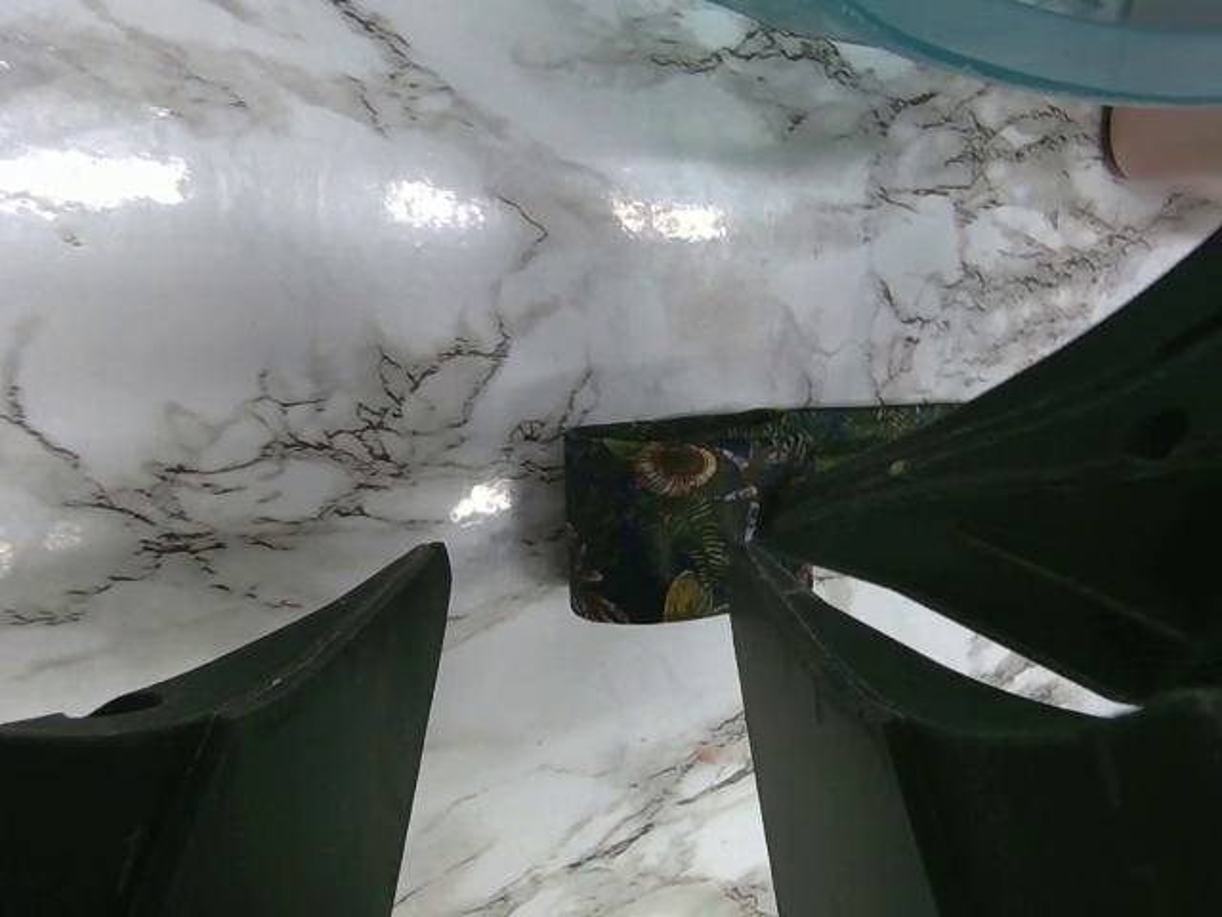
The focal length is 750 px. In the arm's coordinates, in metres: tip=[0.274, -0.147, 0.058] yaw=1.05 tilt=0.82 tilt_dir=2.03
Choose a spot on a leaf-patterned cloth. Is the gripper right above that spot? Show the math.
Leaf-patterned cloth: pixel (663, 495)
Spot straight below the gripper: (499, 509)
Error right in the picture ≈ 0.026 m
Error up in the picture ≈ 0.008 m
Picture right, in the arm's axes = (cos(yaw), sin(yaw)) = (cos(1.05), sin(1.05)) = (0.498, 0.867)
Picture up, in the arm's axes = (-sin(yaw), cos(yaw)) = (-0.867, 0.498)
Move = error right × picture right + error up × picture up = 0.026 × (0.498, 0.867) + 0.008 × (-0.867, 0.498) = (0.006, 0.027) m
Target = tip + move = (0.274, -0.147) + (0.006, 0.027) = (0.280, -0.120) m
Length of the move = √(0.006² + 0.027²) = 0.028 m
Lined up (within 0.02 m)? 0.028 ≥ 0.02, so no
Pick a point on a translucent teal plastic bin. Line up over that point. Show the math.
Translucent teal plastic bin: pixel (1131, 52)
Spot straight below the gripper: (499, 509)
Error right in the picture ≈ 0.093 m
Error up in the picture ≈ 0.096 m
Picture right, in the arm's axes = (cos(yaw), sin(yaw)) = (cos(1.05), sin(1.05)) = (0.498, 0.867)
Picture up, in the arm's axes = (-sin(yaw), cos(yaw)) = (-0.867, 0.498)
Move = error right × picture right + error up × picture up = 0.093 × (0.498, 0.867) + 0.096 × (-0.867, 0.498) = (-0.037, 0.128) m
Target = tip + move = (0.274, -0.147) + (-0.037, 0.128) = (0.237, -0.019) m
Length of the move = √((-0.037)² + 0.128²) = 0.133 m
Lined up to begin with (within 0.02 m)? 0.133 ≥ 0.02, so no
